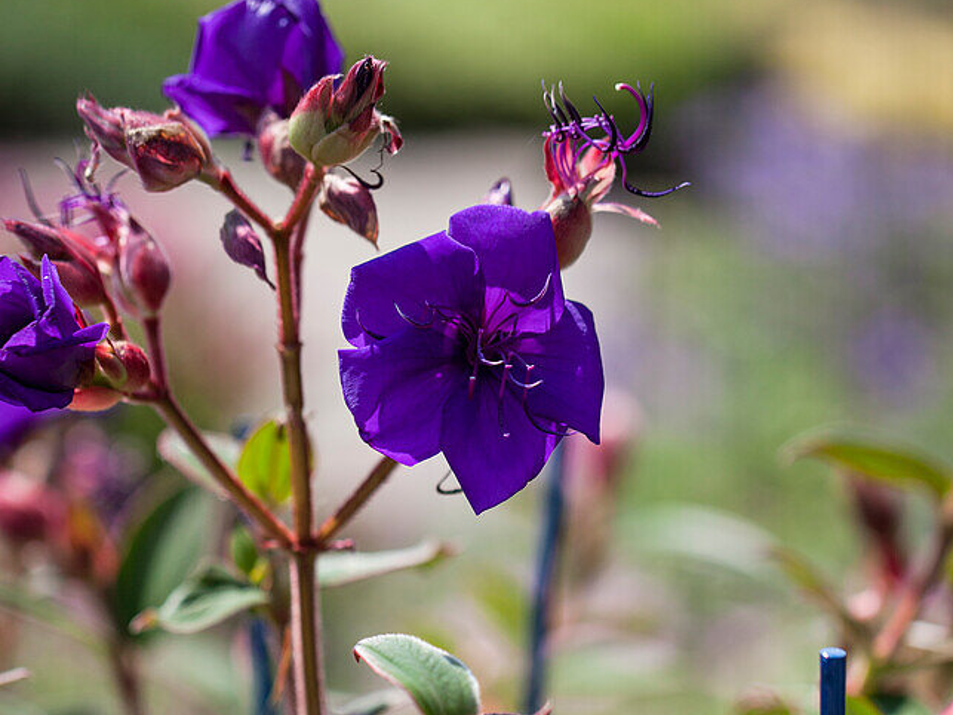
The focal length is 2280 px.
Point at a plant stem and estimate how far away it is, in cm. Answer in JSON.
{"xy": [202, 445], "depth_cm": 63.8}
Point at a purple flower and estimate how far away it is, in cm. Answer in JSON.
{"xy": [473, 352], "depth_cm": 66.5}
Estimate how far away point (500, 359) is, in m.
0.669
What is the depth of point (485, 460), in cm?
64.8
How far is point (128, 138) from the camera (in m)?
0.640
